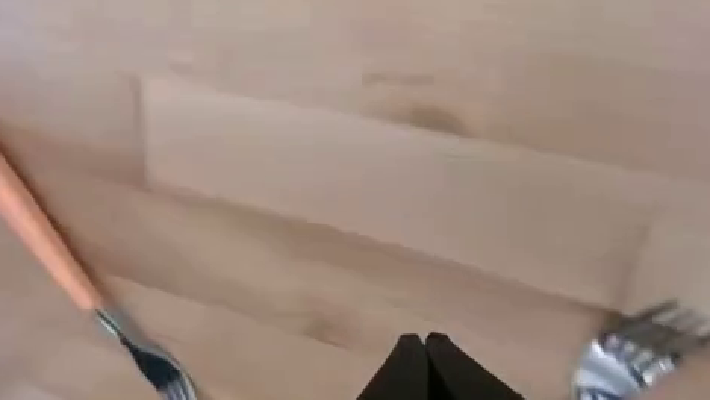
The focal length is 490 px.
How far in front of the end effector tip, along its axis, is the fork at pixel (636, 352)? In centimeters, please. Leave out the unit.
4.7
How far is the fork at pixel (636, 352) displaced sideways from the gripper fingers? In centimeters, please. Leave out the unit. Positive means right.
+7.4
